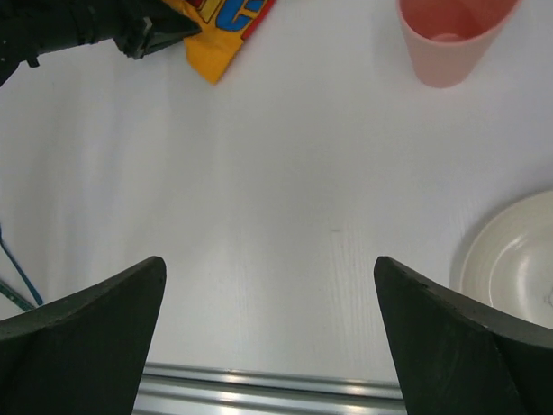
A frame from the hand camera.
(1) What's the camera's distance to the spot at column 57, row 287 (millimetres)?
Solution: 566 millimetres
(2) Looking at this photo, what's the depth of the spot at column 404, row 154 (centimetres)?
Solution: 38.2 centimetres
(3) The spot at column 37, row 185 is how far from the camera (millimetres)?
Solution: 587 millimetres
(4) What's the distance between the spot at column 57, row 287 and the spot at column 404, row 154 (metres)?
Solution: 0.560 metres
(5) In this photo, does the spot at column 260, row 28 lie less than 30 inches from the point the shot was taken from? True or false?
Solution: true
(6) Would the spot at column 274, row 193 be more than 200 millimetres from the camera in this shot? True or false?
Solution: true
